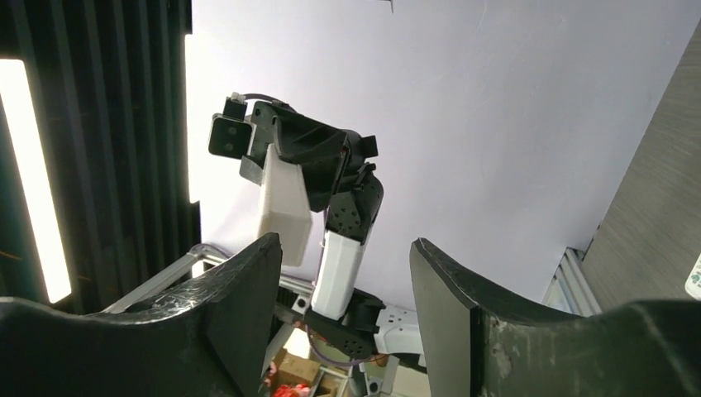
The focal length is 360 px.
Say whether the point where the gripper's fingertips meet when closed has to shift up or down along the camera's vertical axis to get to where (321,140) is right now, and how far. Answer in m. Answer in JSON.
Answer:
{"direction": "up", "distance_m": 0.071}

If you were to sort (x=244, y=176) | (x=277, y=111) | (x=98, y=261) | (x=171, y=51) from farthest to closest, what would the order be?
(x=171, y=51)
(x=98, y=261)
(x=244, y=176)
(x=277, y=111)

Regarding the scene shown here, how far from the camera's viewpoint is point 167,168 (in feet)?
8.801

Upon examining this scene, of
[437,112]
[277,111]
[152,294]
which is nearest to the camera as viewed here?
[277,111]

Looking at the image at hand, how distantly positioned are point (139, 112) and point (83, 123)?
0.346 metres

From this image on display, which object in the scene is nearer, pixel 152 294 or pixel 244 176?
pixel 244 176

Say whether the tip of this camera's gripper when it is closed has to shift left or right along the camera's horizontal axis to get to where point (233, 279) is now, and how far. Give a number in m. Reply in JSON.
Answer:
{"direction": "left", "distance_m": 0.028}

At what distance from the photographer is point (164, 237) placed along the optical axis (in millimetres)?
2806

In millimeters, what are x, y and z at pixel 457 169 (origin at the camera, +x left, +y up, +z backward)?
(-226, 64, -770)

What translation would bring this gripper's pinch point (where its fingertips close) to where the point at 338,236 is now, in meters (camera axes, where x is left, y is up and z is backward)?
(0.016, -0.033, -0.328)

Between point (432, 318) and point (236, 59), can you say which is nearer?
point (432, 318)

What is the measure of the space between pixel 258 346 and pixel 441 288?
0.059 meters

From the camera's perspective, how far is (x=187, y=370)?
0.208 feet

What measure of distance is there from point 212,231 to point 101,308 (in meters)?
1.889

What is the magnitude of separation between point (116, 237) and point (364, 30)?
7.627 feet

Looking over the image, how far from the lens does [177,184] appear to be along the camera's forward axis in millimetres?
2801

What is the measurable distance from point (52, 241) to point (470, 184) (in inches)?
83.98

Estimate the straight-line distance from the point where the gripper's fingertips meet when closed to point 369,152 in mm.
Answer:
313

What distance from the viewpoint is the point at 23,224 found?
173.9cm

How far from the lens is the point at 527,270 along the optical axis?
809 millimetres

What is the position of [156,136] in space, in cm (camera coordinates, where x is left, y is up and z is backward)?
(139.8, 45.4, -253.3)

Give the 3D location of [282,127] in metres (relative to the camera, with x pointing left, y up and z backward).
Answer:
(0.063, 0.064, -0.318)

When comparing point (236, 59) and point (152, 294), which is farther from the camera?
point (152, 294)

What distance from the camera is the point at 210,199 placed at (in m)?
1.009

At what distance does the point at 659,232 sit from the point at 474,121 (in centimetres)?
36.0

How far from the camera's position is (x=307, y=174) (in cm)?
34.0

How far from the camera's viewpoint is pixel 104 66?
2.070 metres
